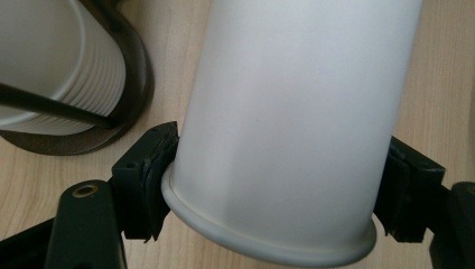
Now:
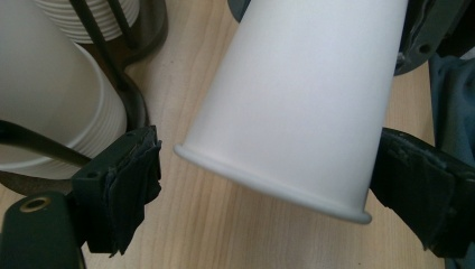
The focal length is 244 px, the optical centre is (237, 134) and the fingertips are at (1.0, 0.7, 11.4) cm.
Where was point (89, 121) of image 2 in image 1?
[74, 68]
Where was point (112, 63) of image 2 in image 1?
[99, 1]
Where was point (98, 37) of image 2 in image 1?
out of view
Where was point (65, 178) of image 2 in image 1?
[69, 134]
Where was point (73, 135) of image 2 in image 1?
[57, 85]
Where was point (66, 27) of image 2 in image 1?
out of view
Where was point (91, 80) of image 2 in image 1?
[71, 23]
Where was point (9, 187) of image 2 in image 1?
[18, 145]
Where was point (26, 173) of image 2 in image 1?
[26, 130]
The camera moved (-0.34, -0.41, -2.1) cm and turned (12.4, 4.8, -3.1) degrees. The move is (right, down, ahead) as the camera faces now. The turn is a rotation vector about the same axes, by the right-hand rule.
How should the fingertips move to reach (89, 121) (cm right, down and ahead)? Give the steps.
Match in image 1: (74, 68)
Lens distortion: small
Corrected for the turn = (74, 68) rotated by (-12.4, -4.8, 3.1) degrees = (52, 111)
Disparity in x = 52 - 89 = -37 px
Pixels from centre = 52 - 237 = -185 px
Depth = (focal length · move right - pixels from centre · move ahead) / disparity = (244 · (-0.34) - (-185) · (-2.1)) / (-37) = (-82.96 - 388.5) / (-37) = -471.46 / (-37) = 12.7 cm
Right of the camera = (x - centre x) · depth / focal length = (89 - 237) · 12.7 / 244 = -7.7 cm
Down from the camera = (y - centre y) · depth / focal length = (121 - 134) · 12.7 / 244 = -0.7 cm
Offset = (right, down, depth) - fingertips = (-7.7, -0.7, 12.7) - (1.0, 0.7, 11.4) = (-8.7, -1.4, 1.3) cm
Between the fingers? no
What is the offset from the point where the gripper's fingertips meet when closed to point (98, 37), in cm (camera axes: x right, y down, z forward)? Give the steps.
Match in image 1: out of view, so can't triangulate
Depth ≈ 13.1 cm
Right of the camera ≈ -7.6 cm
Down from the camera ≈ -5.3 cm
Offset = (right, down, depth) - fingertips = (-7.6, -5.3, 13.1) - (1.0, 0.7, 11.4) = (-8.6, -6.0, 1.7) cm
Between the fingers? no
